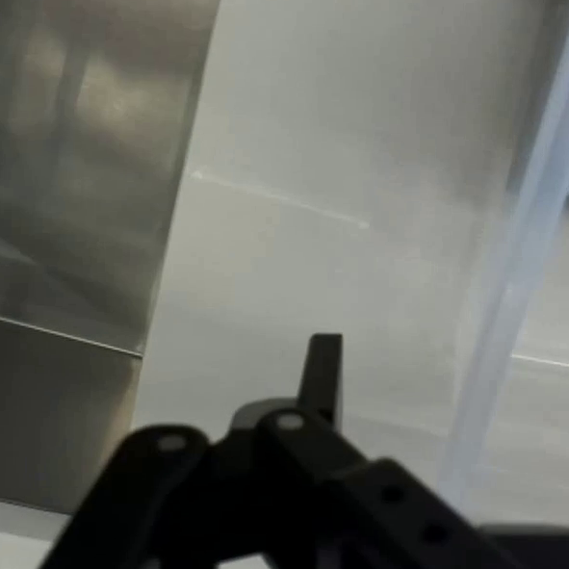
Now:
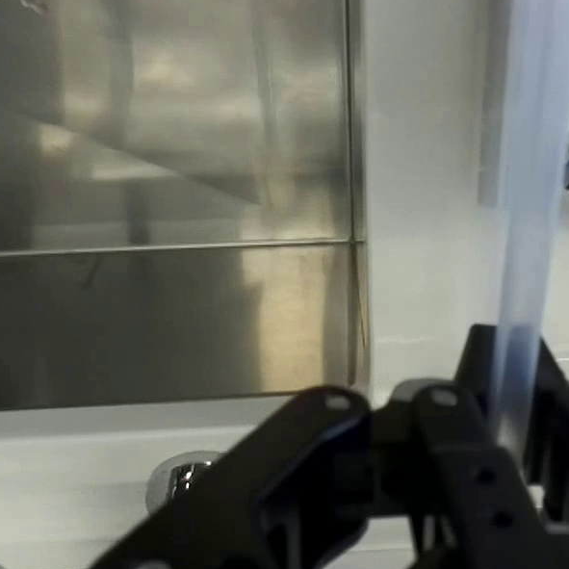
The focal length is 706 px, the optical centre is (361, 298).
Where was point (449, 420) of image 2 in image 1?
on the gripper
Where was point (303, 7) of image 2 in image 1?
hidden
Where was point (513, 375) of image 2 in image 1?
on the gripper
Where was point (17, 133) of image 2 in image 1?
out of view
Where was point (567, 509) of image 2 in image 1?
on the gripper
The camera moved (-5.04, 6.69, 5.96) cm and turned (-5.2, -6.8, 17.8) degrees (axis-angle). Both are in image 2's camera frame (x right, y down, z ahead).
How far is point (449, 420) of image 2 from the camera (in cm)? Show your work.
Match in image 1: it moves with the camera, so can't triangulate
Depth by eye ~ 11.9 cm
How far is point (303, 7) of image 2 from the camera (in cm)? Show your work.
Match in image 1: hidden, so can't triangulate
Depth by eye ~ 37.6 cm
